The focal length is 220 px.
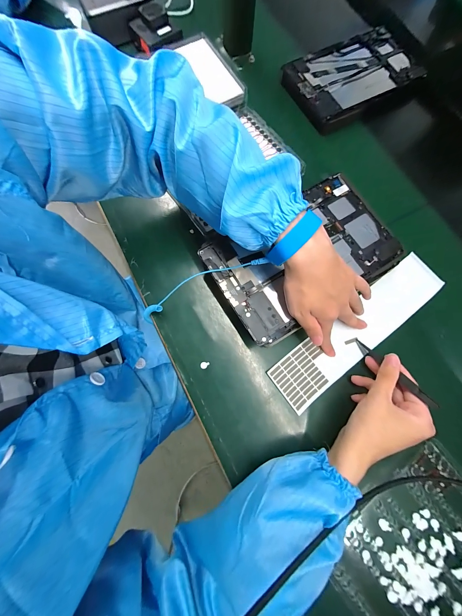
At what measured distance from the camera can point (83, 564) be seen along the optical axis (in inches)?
7.04

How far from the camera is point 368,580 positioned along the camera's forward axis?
0.848 ft

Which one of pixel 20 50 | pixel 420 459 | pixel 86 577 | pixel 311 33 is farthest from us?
pixel 311 33

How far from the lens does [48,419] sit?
207 mm

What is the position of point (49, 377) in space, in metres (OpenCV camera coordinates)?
(-0.204, 0.078, 0.246)

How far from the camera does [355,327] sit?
0.32m

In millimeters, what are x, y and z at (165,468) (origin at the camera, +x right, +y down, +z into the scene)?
(-292, 713, 976)

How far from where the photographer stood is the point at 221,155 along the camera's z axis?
7.74 inches

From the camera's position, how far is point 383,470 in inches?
11.17

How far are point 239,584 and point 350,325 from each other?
0.994 feet

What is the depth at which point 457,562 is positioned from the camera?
264 mm

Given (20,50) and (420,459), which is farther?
(420,459)

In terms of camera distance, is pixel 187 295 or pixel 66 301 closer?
pixel 66 301

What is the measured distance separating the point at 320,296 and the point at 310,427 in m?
0.18

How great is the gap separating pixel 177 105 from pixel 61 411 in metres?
0.31

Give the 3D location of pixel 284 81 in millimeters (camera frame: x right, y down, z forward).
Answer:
(105, -443, 430)

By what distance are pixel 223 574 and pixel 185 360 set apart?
0.705 ft

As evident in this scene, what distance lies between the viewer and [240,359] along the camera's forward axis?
12.47 inches

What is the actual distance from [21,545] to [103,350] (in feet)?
0.68

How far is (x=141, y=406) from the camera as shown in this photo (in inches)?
12.03

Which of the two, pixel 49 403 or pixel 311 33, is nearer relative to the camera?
pixel 49 403

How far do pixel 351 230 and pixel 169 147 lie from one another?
0.819 feet

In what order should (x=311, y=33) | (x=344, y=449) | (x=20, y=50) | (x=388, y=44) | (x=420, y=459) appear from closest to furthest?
(x=20, y=50) < (x=344, y=449) < (x=420, y=459) < (x=388, y=44) < (x=311, y=33)
